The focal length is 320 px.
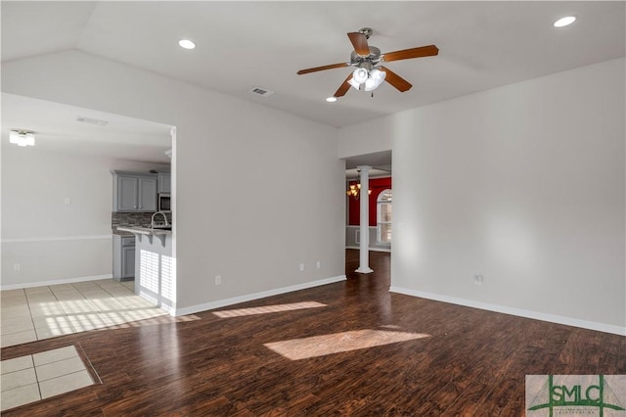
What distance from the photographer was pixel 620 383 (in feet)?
8.03

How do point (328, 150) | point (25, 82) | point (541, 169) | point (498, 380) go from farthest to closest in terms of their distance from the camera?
1. point (328, 150)
2. point (541, 169)
3. point (25, 82)
4. point (498, 380)

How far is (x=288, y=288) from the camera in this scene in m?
5.29

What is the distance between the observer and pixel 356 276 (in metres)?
6.59

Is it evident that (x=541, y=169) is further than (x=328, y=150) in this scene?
No

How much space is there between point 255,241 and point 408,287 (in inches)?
101

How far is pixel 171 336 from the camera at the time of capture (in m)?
3.36

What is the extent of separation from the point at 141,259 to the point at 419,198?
4496mm

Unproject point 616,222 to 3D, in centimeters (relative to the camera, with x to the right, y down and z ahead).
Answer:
(330, 15, 344)

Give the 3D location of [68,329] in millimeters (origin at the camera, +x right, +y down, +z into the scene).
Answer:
(-2743, 1358, 3559)

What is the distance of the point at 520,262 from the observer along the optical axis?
4.07 metres

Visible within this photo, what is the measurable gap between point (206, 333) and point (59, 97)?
2.86m

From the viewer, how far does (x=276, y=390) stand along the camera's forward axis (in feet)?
7.75

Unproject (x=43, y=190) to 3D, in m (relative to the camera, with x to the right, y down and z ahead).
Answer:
(-5.06, -0.34, 5.94)

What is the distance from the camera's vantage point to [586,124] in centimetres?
361

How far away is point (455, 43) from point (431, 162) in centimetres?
207

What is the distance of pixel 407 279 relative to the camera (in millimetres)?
5164

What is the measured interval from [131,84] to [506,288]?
5.30 m

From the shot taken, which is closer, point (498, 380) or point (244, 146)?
point (498, 380)

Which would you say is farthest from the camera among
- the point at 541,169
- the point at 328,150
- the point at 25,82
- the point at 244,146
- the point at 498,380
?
the point at 328,150

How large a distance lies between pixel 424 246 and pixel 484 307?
46.0 inches

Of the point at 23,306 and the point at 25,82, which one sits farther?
the point at 23,306

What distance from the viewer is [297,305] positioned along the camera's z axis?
449cm
